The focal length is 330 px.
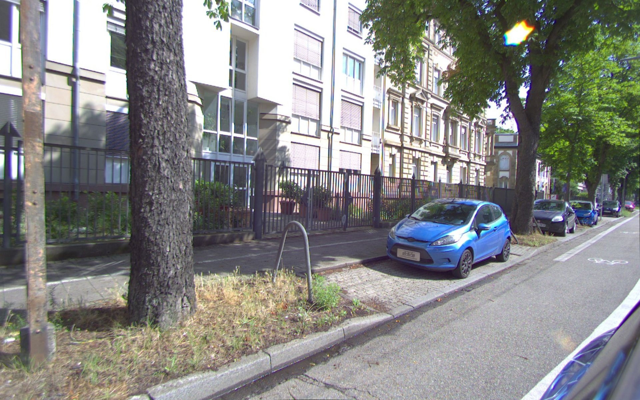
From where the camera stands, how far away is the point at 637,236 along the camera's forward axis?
1377 centimetres

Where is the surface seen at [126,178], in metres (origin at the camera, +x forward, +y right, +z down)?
(12.02, -6.86, -0.62)

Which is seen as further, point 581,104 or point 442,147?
point 442,147

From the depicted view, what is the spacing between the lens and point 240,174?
27.9 ft

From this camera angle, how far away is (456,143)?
100.0 ft

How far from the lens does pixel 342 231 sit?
36.4 ft

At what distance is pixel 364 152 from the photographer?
21.3m

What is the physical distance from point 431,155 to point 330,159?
40.1 ft

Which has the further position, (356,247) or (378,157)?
(378,157)

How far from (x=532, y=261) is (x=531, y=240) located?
2328 millimetres

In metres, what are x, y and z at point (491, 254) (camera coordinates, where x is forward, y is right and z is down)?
(7.31, 3.87, 1.23)

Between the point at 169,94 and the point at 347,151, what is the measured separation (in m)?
17.5

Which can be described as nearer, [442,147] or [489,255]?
[489,255]

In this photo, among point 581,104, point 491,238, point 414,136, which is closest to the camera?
point 491,238

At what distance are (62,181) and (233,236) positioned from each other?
3.64 m

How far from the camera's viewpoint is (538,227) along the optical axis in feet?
45.1

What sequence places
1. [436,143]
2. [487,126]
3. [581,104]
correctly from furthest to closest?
1. [487,126]
2. [436,143]
3. [581,104]

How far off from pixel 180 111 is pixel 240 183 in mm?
5387

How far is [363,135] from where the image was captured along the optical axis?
21139 millimetres

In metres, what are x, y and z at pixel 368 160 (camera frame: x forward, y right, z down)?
(21.63, 3.46, -2.26)

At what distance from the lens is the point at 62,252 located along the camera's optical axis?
589 centimetres

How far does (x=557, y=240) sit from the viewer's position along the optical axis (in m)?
11.3

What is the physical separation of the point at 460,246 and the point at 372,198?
634cm
